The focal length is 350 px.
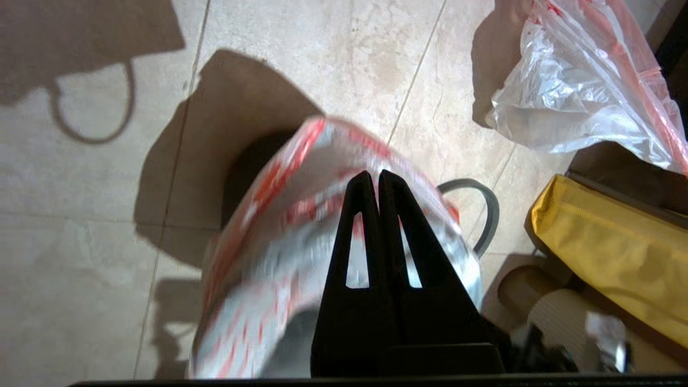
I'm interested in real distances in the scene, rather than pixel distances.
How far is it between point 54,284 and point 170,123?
0.883 feet

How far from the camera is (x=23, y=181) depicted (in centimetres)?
39.9

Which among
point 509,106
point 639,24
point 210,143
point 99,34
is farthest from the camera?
point 639,24

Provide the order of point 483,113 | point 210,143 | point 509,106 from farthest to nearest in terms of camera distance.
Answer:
point 483,113
point 509,106
point 210,143

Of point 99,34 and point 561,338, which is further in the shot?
point 561,338

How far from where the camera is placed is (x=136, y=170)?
44.1cm

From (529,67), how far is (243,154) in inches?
16.28

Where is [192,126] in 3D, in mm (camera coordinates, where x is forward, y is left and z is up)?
(445, 192, 96)

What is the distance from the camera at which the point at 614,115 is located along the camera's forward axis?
0.443 metres

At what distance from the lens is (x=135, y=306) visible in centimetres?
52.3

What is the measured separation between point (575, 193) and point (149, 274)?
2.756ft

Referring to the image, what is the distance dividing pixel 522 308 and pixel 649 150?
529 mm

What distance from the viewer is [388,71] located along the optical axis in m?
0.521

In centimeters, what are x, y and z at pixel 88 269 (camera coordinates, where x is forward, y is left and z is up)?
(47.0, 34.4, -9.3)

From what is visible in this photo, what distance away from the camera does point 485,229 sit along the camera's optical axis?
0.777m

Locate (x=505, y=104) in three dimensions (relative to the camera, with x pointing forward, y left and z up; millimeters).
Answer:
(541, -256, 152)

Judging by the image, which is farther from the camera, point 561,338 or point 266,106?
point 561,338

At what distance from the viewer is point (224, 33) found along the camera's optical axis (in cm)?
41.5

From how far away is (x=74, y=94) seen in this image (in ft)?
1.257

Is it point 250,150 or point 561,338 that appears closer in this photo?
point 250,150

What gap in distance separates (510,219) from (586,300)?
0.861ft

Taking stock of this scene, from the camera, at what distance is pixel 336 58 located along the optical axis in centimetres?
48.1

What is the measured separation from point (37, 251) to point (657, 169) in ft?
4.196
